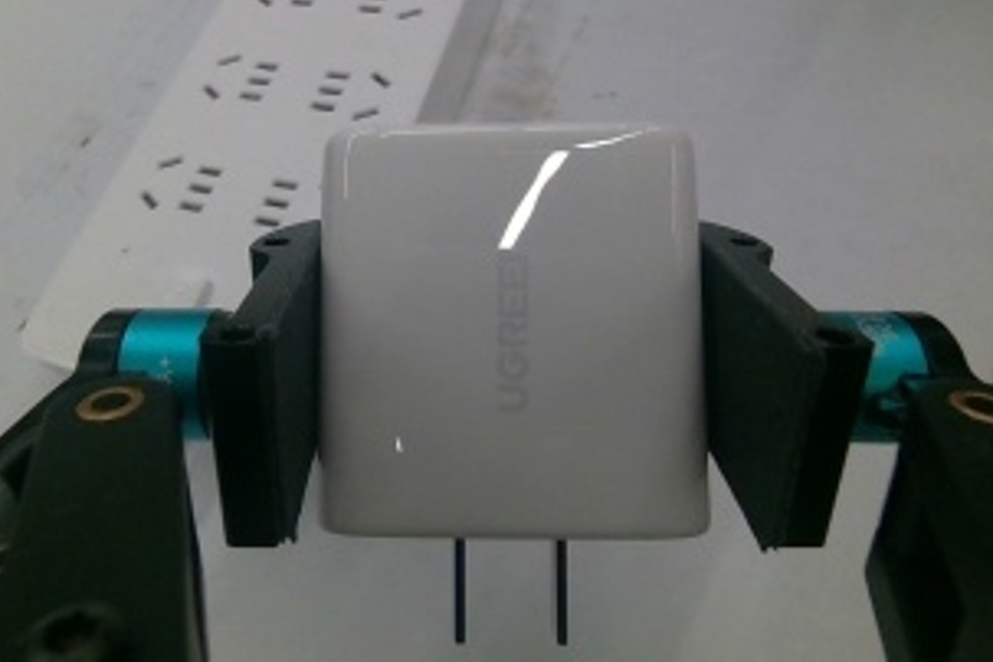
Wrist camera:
Does the white charger block at pixel (512, 385) have a width larger than 2 cm?
A: Yes
B: No
Answer: A
I want to know how far the white charger block at pixel (512, 385) is from the camera.
A: 4.9 cm
B: 9.2 cm
Answer: B
